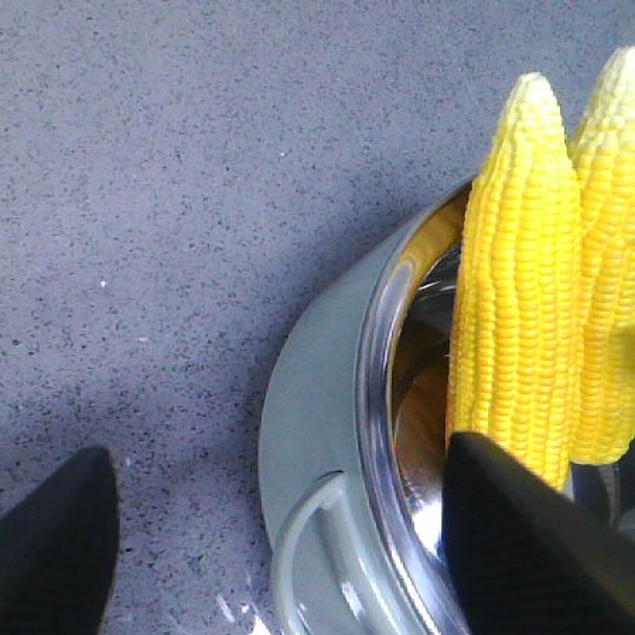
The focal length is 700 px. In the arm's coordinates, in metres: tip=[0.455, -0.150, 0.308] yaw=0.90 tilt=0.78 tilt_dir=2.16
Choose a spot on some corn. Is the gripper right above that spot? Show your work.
Corn: at (514, 338)
Going straight down, the gripper lands at: (118, 539)
Offset right in the image ≈ 0.127 m
Offset up in the image ≈ 0.070 m
Image right, in the arm's axes = (cos(yaw), sin(yaw)) = (cos(0.90), sin(0.90)) = (0.622, 0.783)
Image up, in the arm's axes = (-sin(yaw), cos(yaw)) = (-0.783, 0.622)
Move = offset right × image right + offset up × image up = 0.127 × (0.622, 0.783) + 0.070 × (-0.783, 0.622) = (0.024, 0.143) m
Target = tip + move = (0.455, -0.150) + (0.024, 0.143) = (0.479, -0.007) m
Distance to move = √(0.024² + 0.143²) = 0.145 m
Lined up (within 0.02 m)? 0.145 ≥ 0.02, so no
